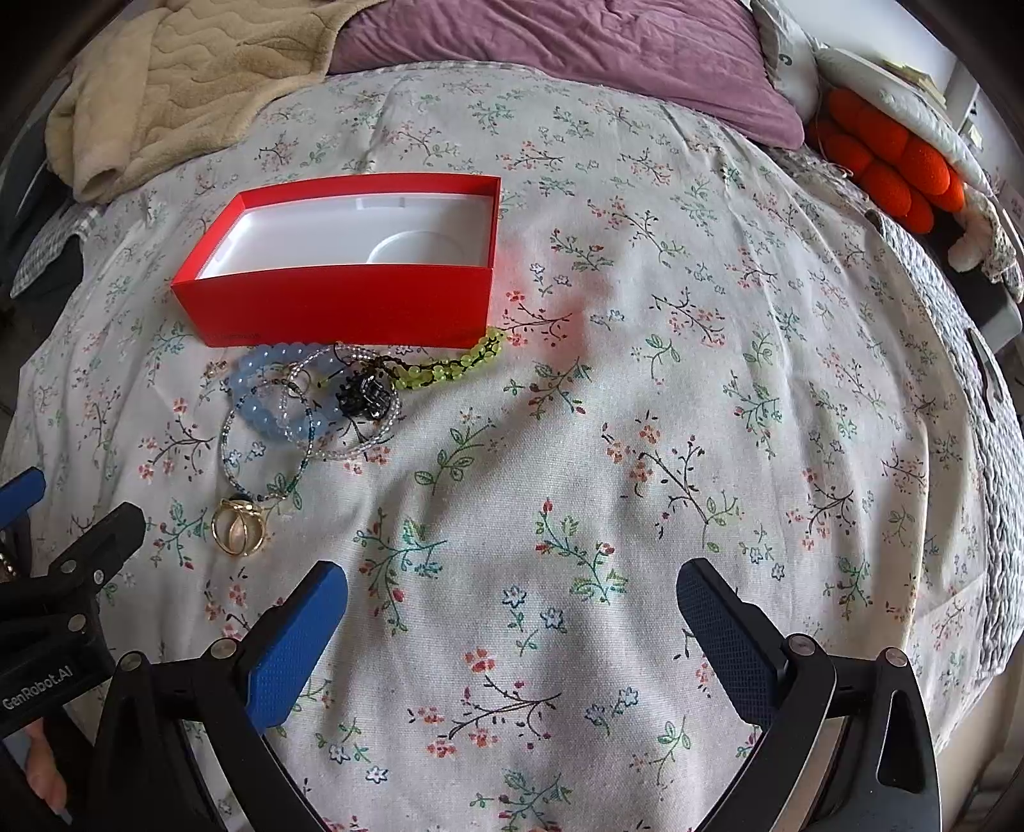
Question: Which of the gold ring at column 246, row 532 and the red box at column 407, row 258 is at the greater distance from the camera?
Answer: red box

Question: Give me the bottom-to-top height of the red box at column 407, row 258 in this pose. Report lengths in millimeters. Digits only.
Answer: 57

